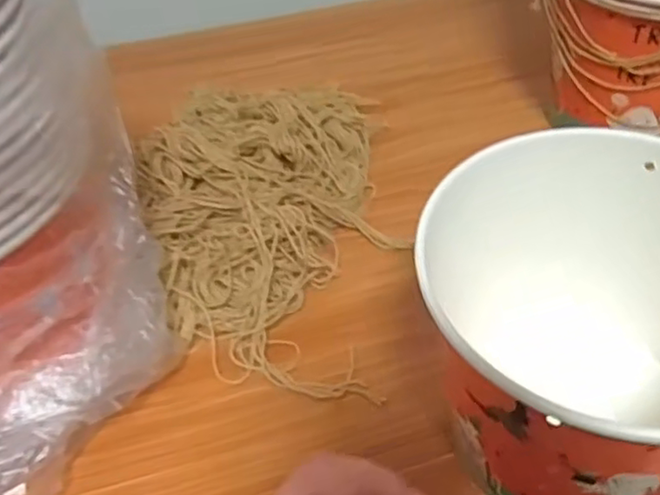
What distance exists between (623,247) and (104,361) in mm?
277

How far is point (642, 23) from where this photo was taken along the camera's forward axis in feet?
1.292

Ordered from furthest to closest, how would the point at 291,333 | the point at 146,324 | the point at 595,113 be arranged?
the point at 595,113
the point at 291,333
the point at 146,324

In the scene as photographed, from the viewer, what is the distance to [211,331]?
0.399 metres

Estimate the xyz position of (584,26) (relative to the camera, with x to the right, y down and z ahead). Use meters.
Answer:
(0.175, -0.152, 0.420)

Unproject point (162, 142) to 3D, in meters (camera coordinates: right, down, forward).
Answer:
(-0.114, -0.072, 0.444)

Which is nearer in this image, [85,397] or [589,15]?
[85,397]

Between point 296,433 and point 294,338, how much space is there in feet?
0.194

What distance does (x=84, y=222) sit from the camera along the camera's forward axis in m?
0.331

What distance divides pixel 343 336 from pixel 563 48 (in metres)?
0.266

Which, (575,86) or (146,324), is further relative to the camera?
(575,86)

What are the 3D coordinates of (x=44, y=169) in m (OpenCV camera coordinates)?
(-0.124, -0.034, 0.288)

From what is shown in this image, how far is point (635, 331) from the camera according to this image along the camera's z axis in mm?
329

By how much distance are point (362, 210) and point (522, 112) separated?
0.587ft

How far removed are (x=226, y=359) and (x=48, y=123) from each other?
0.173 m

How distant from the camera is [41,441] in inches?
12.87

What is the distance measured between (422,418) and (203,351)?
0.456 ft

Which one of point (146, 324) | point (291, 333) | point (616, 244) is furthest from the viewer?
point (291, 333)

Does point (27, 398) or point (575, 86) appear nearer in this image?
point (27, 398)

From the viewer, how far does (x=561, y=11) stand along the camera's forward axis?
0.437 meters

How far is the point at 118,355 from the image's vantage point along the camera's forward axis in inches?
13.75

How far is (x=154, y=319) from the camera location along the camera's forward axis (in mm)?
368

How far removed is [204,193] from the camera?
1.457 feet
